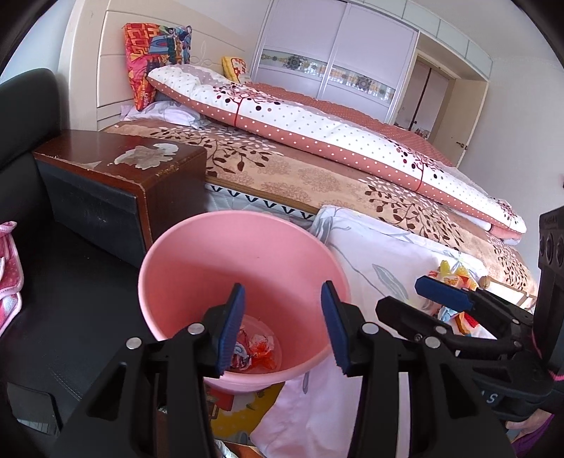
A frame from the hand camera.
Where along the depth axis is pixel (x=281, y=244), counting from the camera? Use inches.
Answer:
~12.4 inches.
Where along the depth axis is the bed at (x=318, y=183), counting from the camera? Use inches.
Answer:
~19.4 inches.
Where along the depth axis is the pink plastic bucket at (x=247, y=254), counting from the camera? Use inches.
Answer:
~13.2 inches.
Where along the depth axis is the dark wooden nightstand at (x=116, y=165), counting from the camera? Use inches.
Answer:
~10.0 inches.
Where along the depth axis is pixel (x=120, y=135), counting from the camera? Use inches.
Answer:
~14.3 inches.
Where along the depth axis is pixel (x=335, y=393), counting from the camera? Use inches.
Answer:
~6.3 inches.
